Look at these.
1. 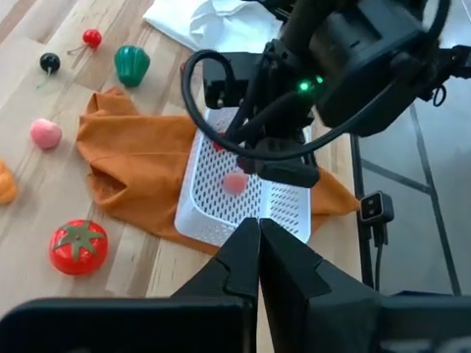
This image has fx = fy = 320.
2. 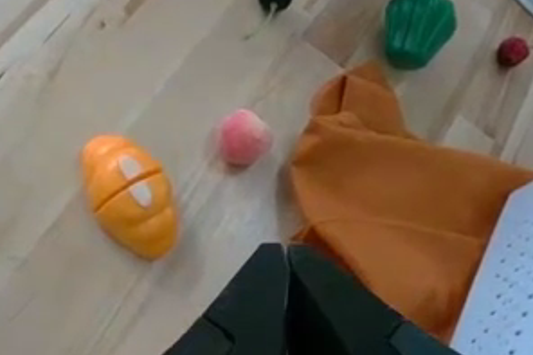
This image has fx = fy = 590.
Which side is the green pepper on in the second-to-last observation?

Left.

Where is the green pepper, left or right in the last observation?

Right.

